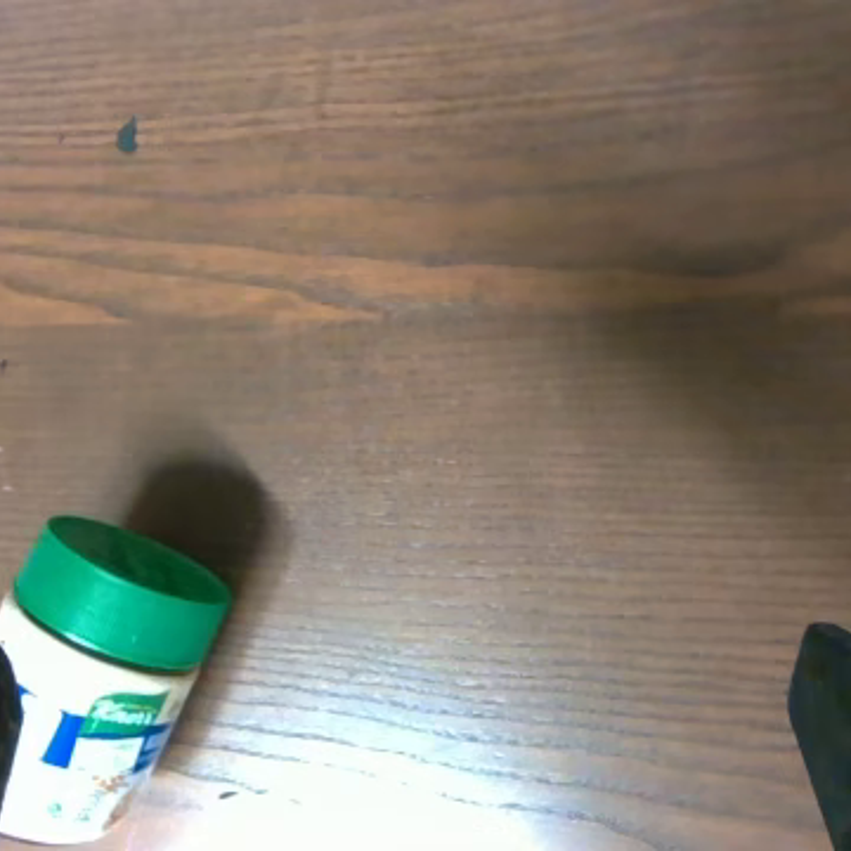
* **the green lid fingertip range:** 15 centimetres
